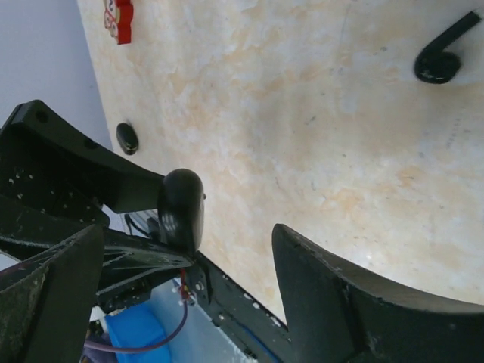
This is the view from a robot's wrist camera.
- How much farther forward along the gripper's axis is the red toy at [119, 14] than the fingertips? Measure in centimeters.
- I'd say 34.1 centimeters.
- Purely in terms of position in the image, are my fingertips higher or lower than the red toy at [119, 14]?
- In the image, the fingertips appear lower than the red toy at [119, 14].
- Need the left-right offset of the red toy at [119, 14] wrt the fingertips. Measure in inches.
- Probably 3.6 inches to the left.
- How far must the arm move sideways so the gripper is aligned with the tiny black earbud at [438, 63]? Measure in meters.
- Something like 0.114 meters to the right.
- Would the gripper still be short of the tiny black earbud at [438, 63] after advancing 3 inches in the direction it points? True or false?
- false
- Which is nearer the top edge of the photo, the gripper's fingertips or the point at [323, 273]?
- The gripper's fingertips are nearer the top of the photo than the point at [323, 273].
